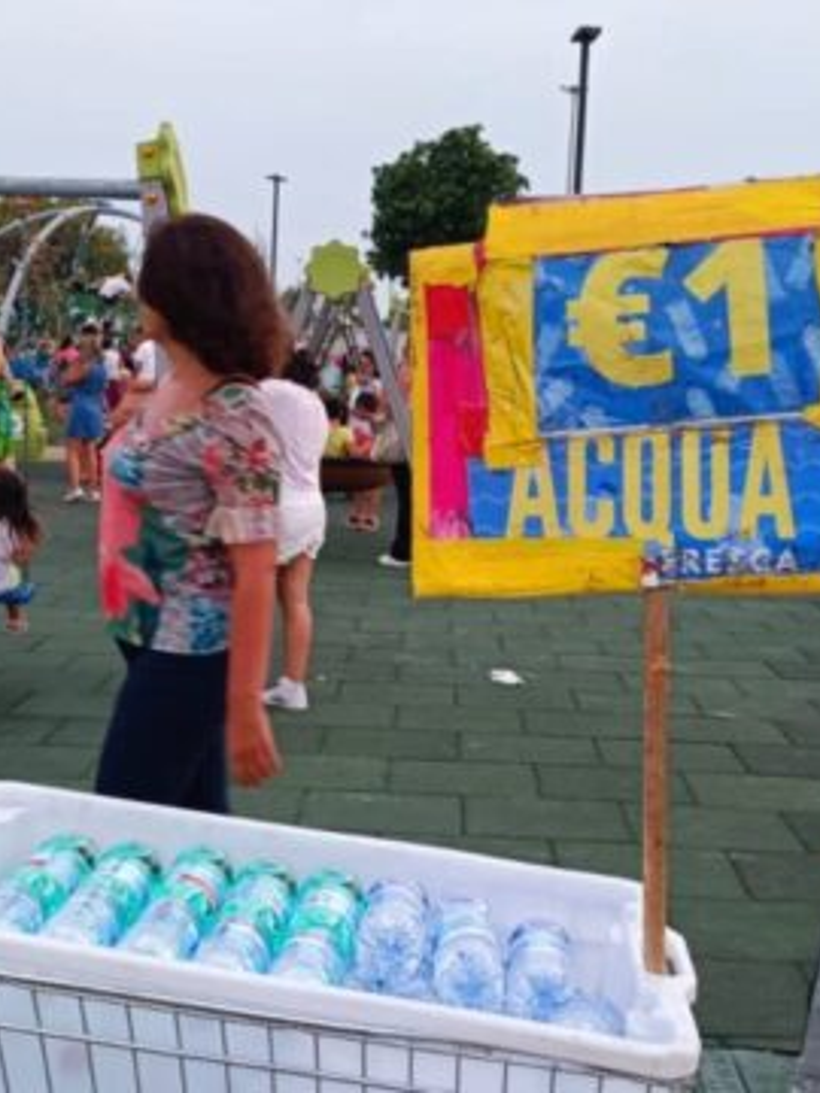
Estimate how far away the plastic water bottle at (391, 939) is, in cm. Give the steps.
Opposite edges: (399, 881), (387, 994)
Actual size ≈ 14.9 cm
Apparent size = sqrt((399 - 387)^2 + (994 - 881)^2) = 114 px
Focal length ≈ 1640 px
Distance = focal length * actual size / apparent size = 1640 * 14.9 / 114 = 214.4 cm
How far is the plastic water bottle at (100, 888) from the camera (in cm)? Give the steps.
Opposite edges: (146, 847), (74, 942)
Actual size ≈ 15.8 cm
Apparent size = sqrt((146 - 74)^2 + (942 - 847)^2) = 119 px
Distance = focal length * actual size / apparent size = 1640 * 15.8 / 119 = 217.7 cm
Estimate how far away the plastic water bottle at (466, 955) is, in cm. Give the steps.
Opposite edges: (466, 899), (466, 1008)
Actual size ≈ 13.9 cm
Apparent size = 1008 - 899 = 109 px
Distance = focal length * actual size / apparent size = 1640 * 13.9 / 109 = 209.1 cm
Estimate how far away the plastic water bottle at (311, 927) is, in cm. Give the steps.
Opposite edges: (340, 872), (308, 982)
Actual size ≈ 14.8 cm
Apparent size = sqrt((340 - 308)^2 + (982 - 872)^2) = 115 px
Distance = focal length * actual size / apparent size = 1640 * 14.8 / 115 = 211.1 cm
